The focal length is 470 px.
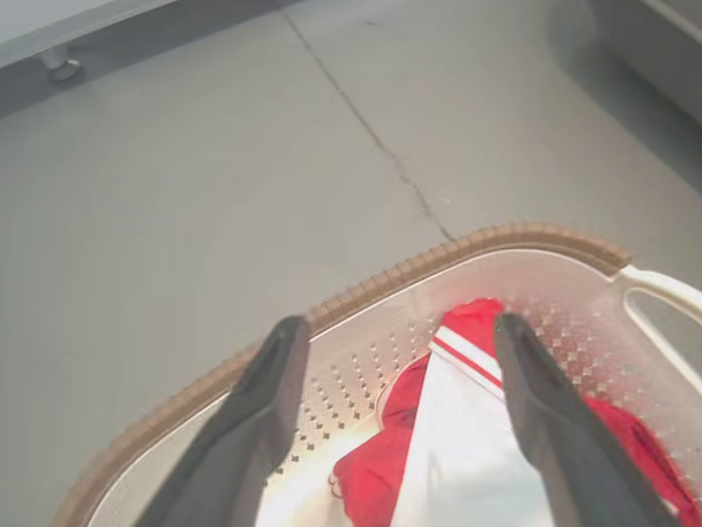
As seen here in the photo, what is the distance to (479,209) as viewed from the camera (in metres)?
0.42

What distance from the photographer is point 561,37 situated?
21.12 inches

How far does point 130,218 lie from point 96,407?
0.574 feet

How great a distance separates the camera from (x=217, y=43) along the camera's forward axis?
579mm

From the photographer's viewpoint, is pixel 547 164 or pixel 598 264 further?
pixel 547 164

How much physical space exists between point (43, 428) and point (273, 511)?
0.635 ft

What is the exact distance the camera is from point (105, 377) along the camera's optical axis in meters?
0.38

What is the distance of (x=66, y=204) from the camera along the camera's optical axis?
472 mm

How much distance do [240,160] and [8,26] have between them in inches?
9.19

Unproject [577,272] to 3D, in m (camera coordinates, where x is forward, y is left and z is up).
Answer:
(0.223, -0.115, -0.004)

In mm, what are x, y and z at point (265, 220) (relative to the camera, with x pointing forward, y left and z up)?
(441, 78, 39)

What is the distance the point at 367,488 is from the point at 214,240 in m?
0.26

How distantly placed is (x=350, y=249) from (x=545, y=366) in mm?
344

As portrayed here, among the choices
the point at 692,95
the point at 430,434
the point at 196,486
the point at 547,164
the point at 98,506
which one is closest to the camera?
the point at 196,486

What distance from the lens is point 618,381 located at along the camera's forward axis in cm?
23.7

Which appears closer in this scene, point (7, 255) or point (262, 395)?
point (262, 395)

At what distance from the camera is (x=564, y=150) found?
44.8 centimetres

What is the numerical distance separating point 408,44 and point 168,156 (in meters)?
0.30

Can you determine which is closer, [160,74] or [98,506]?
[98,506]

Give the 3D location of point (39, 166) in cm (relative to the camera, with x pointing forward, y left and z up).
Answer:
(50.1, 31.5, 9.9)

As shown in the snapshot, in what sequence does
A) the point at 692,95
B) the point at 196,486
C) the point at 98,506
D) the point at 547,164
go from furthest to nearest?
1. the point at 547,164
2. the point at 692,95
3. the point at 98,506
4. the point at 196,486

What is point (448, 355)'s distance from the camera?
254mm

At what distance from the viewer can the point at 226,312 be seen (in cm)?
39.9
